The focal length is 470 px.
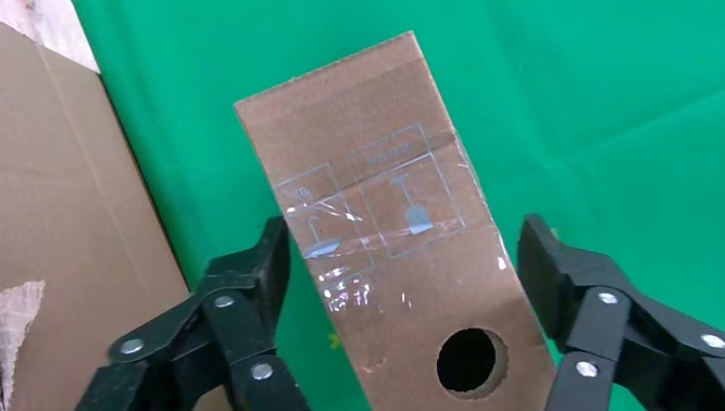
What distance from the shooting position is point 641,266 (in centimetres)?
31.4

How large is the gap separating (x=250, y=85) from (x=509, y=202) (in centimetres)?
17.9

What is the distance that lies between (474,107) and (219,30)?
16.1 centimetres

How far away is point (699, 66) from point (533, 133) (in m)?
0.12

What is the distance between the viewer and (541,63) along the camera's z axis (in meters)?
0.30

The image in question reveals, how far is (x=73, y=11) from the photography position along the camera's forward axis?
29.7cm

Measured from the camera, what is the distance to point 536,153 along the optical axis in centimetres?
30.1

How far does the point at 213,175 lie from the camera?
0.30m

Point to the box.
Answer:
[380, 201]

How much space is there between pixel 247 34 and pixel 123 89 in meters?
0.09

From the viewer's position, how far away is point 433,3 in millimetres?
292

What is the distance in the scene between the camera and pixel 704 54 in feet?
0.99

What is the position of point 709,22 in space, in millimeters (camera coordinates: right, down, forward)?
(224, -119, 301)

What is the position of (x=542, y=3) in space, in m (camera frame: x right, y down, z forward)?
(0.113, -0.126, 0.294)

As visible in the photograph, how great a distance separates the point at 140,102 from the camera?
0.973 ft
